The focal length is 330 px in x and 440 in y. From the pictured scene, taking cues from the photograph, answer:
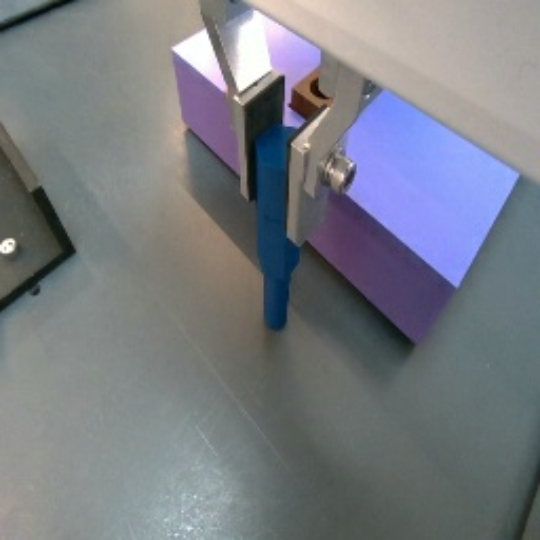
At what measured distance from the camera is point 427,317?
182 millimetres

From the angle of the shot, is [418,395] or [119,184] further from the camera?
[119,184]

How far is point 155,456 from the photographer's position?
0.569 ft

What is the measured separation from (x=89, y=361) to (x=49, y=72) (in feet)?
0.828

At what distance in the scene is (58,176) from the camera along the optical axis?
0.262 m

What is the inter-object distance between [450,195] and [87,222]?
0.798 ft

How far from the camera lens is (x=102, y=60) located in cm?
33.6

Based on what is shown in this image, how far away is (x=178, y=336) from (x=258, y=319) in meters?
0.051

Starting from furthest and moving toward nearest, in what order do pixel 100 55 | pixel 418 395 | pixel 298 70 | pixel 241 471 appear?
1. pixel 100 55
2. pixel 298 70
3. pixel 418 395
4. pixel 241 471

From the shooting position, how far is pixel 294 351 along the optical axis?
202 mm

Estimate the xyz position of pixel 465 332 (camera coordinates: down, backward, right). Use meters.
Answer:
(0.030, -0.211, 0.130)

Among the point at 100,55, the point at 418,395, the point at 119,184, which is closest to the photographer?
the point at 418,395

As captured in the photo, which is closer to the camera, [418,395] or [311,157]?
[311,157]

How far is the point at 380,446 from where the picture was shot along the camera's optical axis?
17.9cm

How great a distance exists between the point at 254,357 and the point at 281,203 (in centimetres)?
8.4

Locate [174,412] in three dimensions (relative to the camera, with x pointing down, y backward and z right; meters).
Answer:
(0.060, -0.184, -0.050)

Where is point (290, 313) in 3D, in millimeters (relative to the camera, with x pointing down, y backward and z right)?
(21, -214, 17)

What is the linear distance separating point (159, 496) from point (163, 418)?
0.097ft

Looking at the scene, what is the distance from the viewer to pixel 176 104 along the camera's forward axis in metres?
0.306

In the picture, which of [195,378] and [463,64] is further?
[195,378]

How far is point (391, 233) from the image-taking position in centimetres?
17.4

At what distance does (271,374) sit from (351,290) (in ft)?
0.233

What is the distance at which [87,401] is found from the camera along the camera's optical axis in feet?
0.607
